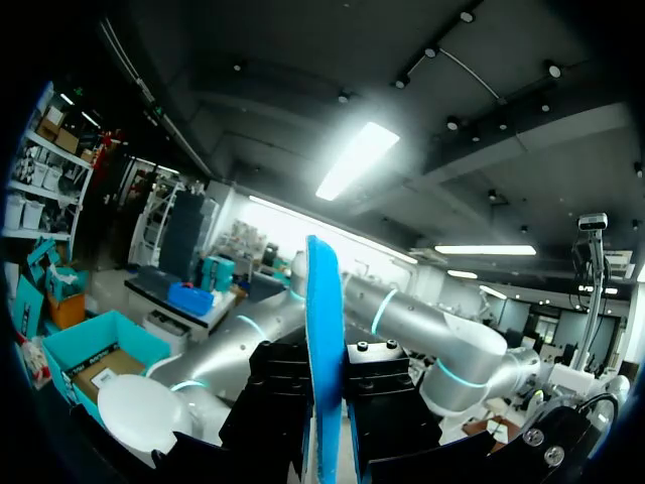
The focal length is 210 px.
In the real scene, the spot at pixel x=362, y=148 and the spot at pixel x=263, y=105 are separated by 62 inches, point to point.
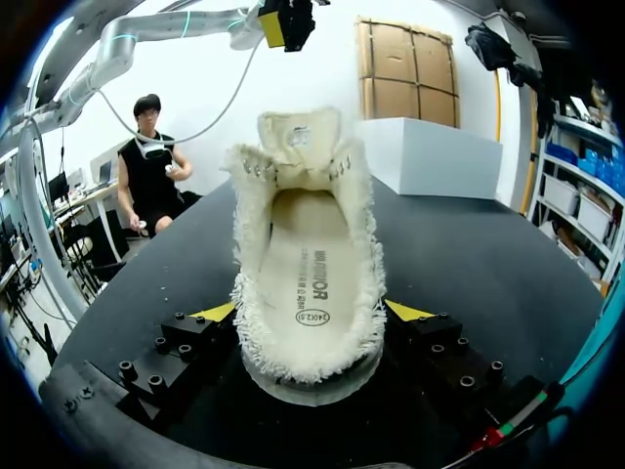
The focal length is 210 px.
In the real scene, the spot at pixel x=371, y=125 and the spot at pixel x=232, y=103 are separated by 52 inches, point to point.
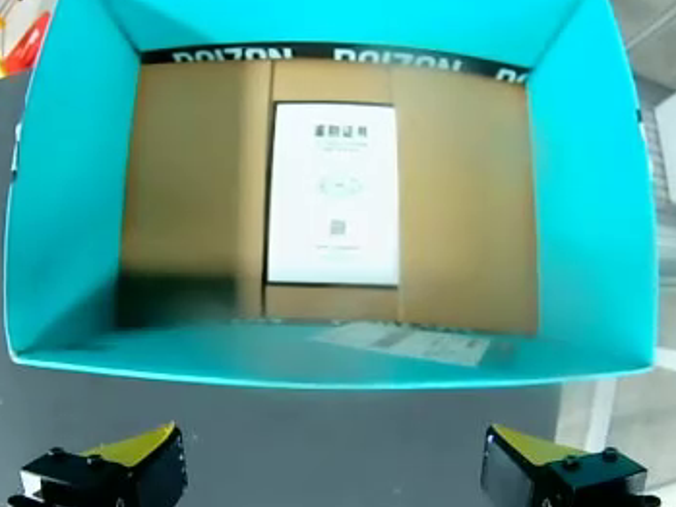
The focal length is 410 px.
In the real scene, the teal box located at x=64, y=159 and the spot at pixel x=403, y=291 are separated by 12 inches, point to point.
